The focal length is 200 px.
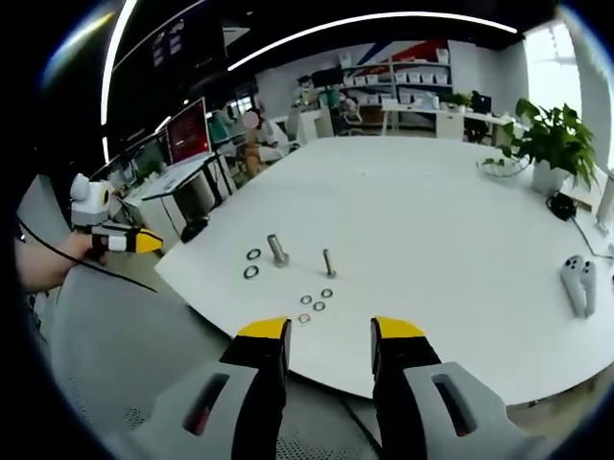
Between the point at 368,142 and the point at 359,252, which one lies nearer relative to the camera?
the point at 359,252

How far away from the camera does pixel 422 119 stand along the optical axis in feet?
12.674

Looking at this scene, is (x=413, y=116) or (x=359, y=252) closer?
(x=359, y=252)

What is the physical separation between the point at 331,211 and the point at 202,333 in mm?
409

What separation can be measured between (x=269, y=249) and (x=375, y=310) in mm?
266

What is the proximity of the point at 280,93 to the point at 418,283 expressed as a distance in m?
5.754

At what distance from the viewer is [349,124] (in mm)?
4151

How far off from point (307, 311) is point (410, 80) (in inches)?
219.81

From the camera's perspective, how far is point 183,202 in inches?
80.58

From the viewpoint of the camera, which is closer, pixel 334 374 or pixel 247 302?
pixel 334 374

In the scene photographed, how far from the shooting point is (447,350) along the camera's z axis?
0.643ft

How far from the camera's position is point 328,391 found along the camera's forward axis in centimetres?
19.7

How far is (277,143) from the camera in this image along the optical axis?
2243 millimetres

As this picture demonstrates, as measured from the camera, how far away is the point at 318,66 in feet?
13.485

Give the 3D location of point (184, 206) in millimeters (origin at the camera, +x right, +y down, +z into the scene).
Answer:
(-1685, -293, 2068)

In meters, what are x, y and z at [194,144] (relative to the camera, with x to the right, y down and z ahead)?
(-0.535, -0.362, 0.671)

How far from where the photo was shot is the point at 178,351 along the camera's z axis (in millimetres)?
257
